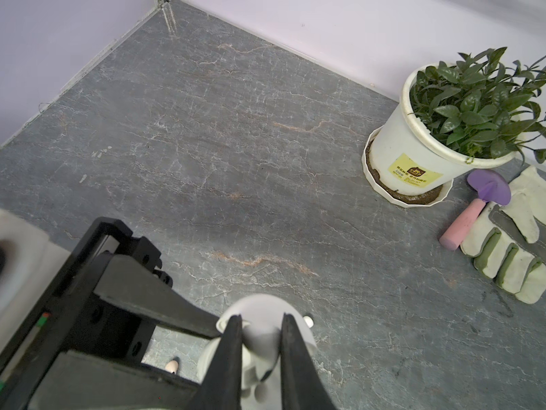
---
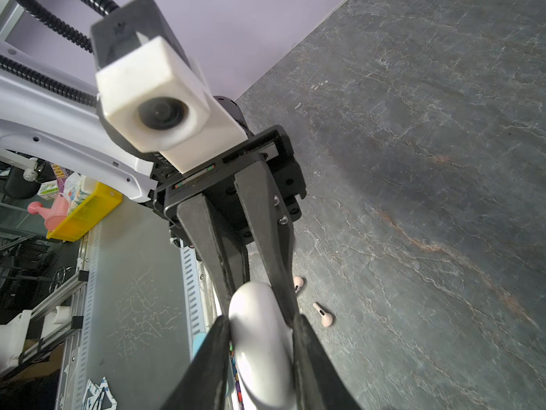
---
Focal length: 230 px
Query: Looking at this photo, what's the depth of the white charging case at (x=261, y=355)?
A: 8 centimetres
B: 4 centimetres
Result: A
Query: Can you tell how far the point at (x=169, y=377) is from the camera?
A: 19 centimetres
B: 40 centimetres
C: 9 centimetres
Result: B
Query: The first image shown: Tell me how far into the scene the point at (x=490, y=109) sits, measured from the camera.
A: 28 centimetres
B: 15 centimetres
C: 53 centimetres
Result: A
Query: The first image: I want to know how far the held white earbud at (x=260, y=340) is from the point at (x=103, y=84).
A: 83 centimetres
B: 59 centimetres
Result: B
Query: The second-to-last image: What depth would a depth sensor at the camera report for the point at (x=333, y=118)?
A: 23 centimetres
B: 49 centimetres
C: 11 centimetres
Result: B
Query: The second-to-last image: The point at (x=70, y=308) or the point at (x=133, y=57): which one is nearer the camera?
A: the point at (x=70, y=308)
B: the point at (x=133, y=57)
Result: A
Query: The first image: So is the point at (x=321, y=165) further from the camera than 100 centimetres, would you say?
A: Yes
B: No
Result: B
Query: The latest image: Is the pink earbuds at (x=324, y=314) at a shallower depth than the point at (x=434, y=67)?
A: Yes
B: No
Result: A
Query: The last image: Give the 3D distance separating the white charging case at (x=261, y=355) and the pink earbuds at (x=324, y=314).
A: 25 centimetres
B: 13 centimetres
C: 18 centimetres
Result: A
